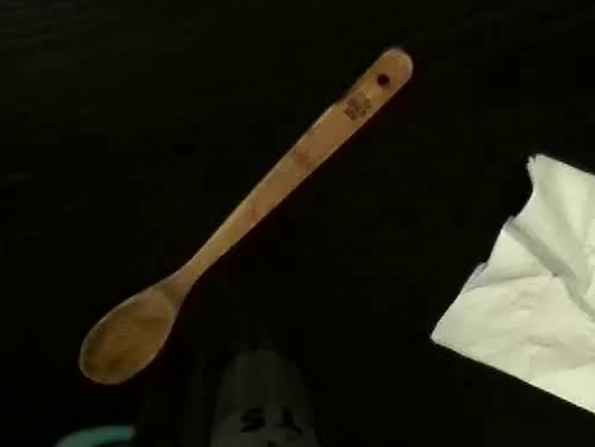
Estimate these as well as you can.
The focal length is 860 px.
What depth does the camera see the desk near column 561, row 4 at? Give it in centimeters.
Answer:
51.7 centimetres
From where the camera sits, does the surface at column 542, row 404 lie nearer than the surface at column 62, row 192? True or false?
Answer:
false
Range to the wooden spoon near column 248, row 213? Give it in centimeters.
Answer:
55.4 centimetres
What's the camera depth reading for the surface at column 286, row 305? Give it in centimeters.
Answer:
58.7 centimetres
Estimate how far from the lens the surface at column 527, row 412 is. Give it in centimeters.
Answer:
63.7 centimetres
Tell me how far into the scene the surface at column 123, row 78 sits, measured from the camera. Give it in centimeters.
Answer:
51.7 centimetres
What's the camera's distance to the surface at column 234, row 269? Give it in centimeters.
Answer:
57.4 centimetres
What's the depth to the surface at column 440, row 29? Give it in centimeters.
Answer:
51.9 centimetres
